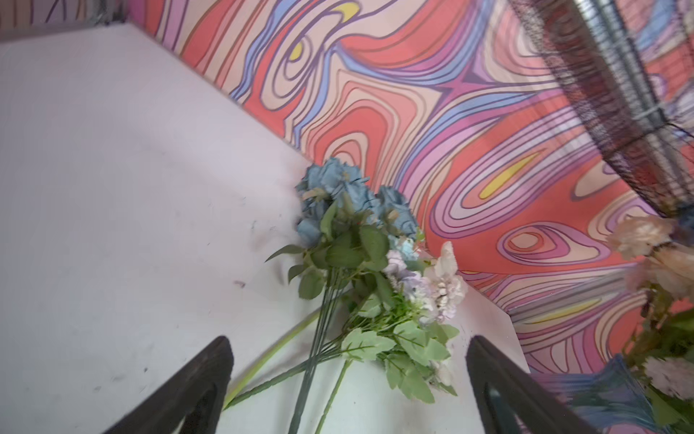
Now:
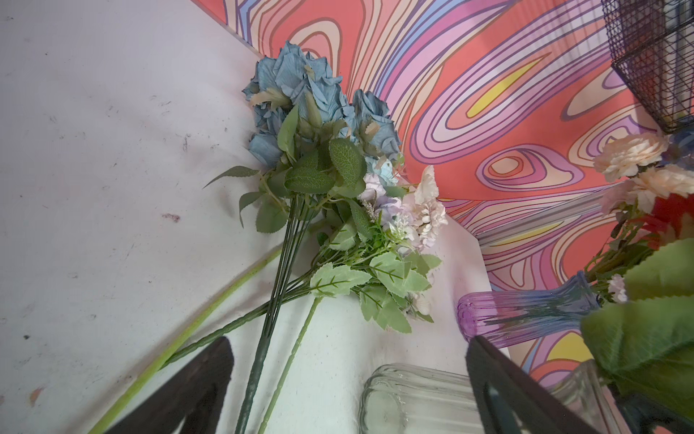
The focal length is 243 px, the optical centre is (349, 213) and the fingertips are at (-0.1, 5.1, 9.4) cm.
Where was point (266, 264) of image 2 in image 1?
[306, 326]
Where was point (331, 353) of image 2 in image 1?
[358, 421]
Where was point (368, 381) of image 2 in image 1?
out of view
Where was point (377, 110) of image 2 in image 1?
[397, 200]
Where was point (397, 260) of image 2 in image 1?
[418, 329]
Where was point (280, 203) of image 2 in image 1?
[318, 274]
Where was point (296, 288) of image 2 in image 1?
[329, 350]
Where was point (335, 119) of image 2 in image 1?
[364, 209]
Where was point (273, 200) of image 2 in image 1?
[313, 271]
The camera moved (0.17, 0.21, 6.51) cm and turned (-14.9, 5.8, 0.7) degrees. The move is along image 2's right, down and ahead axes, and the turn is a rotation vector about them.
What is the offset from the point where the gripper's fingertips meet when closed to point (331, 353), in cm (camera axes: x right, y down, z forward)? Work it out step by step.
Match in image 1: (358, 421)
Lens distortion: small, but non-square pixels can throw off triangulation
Depth ≈ 27.6 cm
Right of the camera ≈ -2.1 cm
Down from the camera ≈ 14.9 cm
From the fingertips = (right, down, depth) − fingertips = (-2.1, 14.9, 27.6) − (-0.1, 5.1, 9.4) = (-2.0, 9.8, 18.2) cm
Is that point where the fingertips would close? no
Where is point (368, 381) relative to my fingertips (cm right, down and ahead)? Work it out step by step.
Match in image 1: out of view, so can't triangulate
Depth ≈ 29.2 cm
Right of the camera ≈ 2.3 cm
Down from the camera ≈ 18.8 cm
From the fingertips = (right, down, depth) − fingertips = (2.3, 18.8, 29.2) − (-0.1, 5.1, 9.4) = (2.4, 13.7, 19.8) cm
Is that point where the fingertips would close? no
